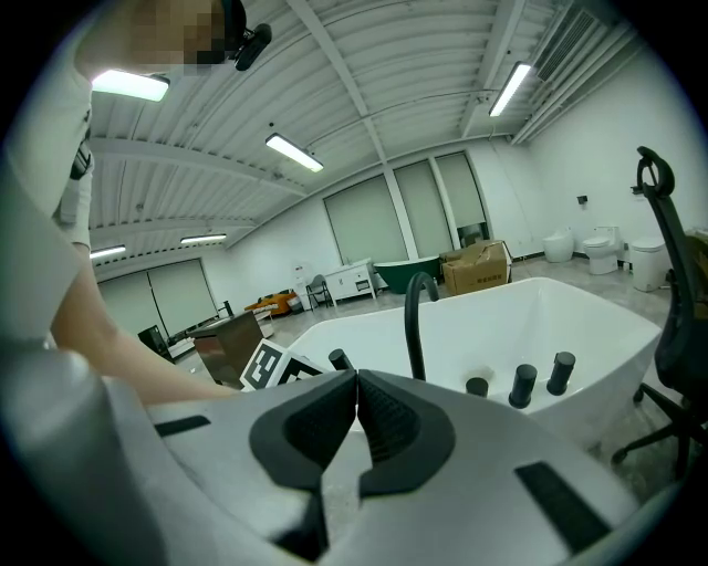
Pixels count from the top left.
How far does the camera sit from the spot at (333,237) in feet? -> 12.9 feet
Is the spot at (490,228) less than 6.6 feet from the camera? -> no
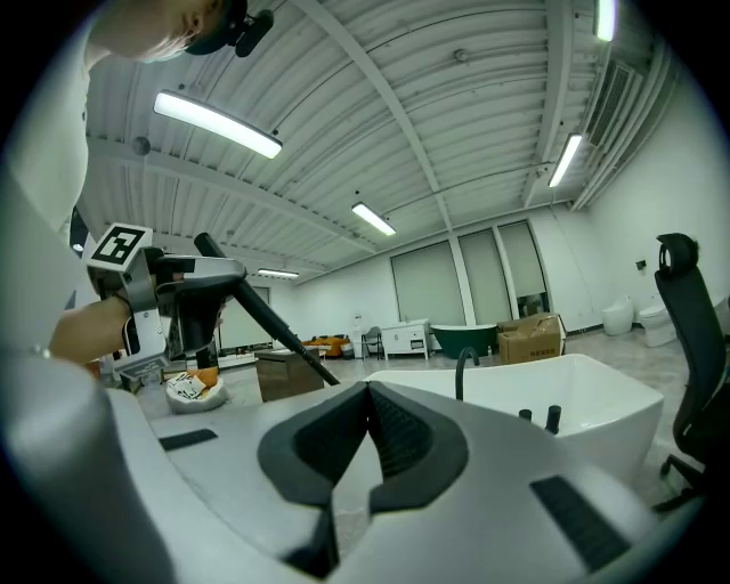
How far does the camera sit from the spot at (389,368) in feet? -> 10.5 feet
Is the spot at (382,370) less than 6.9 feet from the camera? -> no
